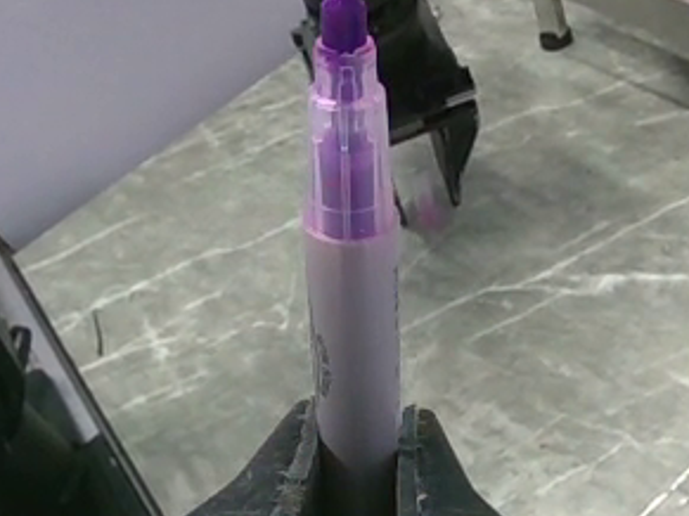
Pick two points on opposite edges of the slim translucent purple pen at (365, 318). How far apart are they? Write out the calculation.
Actual span ≈ 1.0 cm
Edge pixels: (311, 318), (396, 318)
Span in the image = 396 - 311 = 85 px
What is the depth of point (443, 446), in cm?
12.4
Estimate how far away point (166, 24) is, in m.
0.737
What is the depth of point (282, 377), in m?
0.538
